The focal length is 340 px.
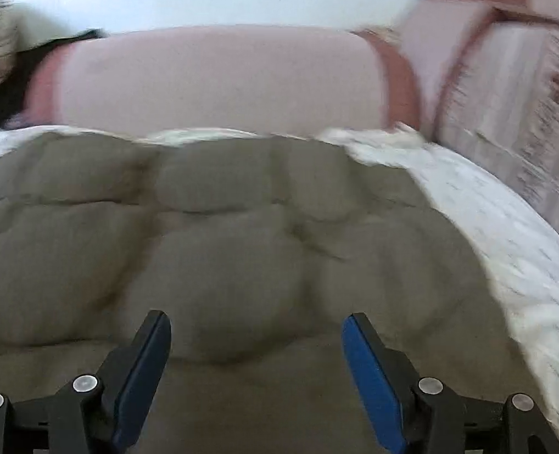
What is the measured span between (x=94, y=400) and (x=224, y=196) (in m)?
0.167

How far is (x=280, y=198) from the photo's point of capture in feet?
0.737

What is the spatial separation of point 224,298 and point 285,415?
63 mm

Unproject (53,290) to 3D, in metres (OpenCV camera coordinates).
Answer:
(-0.108, 0.031, 0.133)

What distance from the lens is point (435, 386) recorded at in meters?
0.071

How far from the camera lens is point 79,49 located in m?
0.535

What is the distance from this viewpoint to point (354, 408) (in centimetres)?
12.4

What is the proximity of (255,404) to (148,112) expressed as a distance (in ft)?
1.810

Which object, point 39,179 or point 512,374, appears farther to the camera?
point 39,179

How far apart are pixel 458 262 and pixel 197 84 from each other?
516 mm

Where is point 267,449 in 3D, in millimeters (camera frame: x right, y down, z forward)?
(-3, 83, 107)

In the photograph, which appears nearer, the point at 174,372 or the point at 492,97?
the point at 174,372

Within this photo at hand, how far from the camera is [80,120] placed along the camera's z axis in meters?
0.531

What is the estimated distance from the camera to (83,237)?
0.529 feet

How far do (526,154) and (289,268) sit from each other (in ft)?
1.644

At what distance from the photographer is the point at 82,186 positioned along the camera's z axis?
194 millimetres

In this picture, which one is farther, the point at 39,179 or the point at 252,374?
the point at 39,179

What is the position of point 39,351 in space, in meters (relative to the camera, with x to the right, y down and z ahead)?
(-0.104, 0.055, 0.113)

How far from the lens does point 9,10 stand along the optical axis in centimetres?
47.0

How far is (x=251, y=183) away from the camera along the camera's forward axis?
231 mm

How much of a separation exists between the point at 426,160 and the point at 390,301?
1.570 feet

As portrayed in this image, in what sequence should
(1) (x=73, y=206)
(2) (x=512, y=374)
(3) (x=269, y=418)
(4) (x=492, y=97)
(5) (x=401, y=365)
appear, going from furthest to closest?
(4) (x=492, y=97), (1) (x=73, y=206), (2) (x=512, y=374), (3) (x=269, y=418), (5) (x=401, y=365)

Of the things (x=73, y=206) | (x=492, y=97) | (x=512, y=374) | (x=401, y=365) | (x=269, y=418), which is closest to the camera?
(x=401, y=365)
